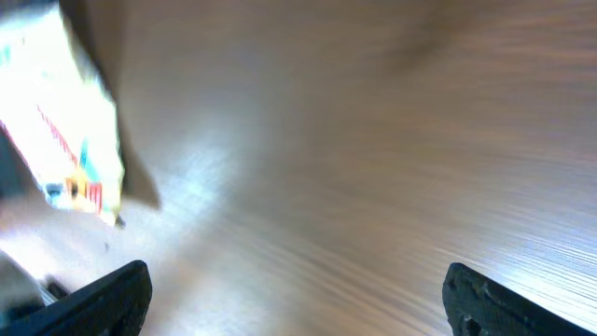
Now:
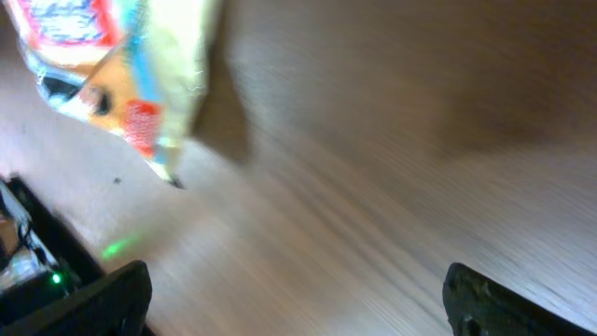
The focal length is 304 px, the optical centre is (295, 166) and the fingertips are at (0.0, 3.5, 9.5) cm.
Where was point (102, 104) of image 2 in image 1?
[73, 189]
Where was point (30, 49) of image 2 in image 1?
[38, 179]
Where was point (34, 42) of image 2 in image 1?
[39, 174]
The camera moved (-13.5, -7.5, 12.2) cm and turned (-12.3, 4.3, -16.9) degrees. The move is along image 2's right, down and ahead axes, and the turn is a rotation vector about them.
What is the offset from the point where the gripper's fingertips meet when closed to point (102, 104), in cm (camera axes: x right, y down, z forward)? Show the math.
Match in image 1: (73, 189)
Lens distortion: small
Without the rotation = (73, 189) rotated by (12.3, -4.3, 16.9) degrees = (42, 48)
Disparity in x = 42 - 102 = -60 px
Pixels from centre = 42 - 295 = -253 px
Depth = (focal length × move right - pixels from centre × move ahead) / disparity = (304 × (-13.5) - (-253) × 12.2) / (-60) = (-4104 - (-3086.6)) / (-60) = -1017.4 / (-60) = 17.0 cm
Right of the camera ≈ -10.9 cm
Down from the camera ≈ -3.5 cm
Offset = (right, down, depth) - fingertips = (-10.9, -3.5, 17.0) - (0.0, 3.5, 9.5) = (-10.9, -7.0, 7.5) cm
Would the fingertips close on that exact spot? no
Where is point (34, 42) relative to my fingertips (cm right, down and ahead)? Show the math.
Match in image 1: (39, 174)
Lens distortion: small, but the point shifts too little to triangulate reliably
Depth ≈ 15.7 cm
Right of the camera ≈ -13.7 cm
Down from the camera ≈ -6.5 cm
Offset = (right, down, depth) - fingertips = (-13.7, -6.5, 15.7) - (0.0, 3.5, 9.5) = (-13.7, -10.0, 6.2) cm
Would the fingertips close on that exact spot? no
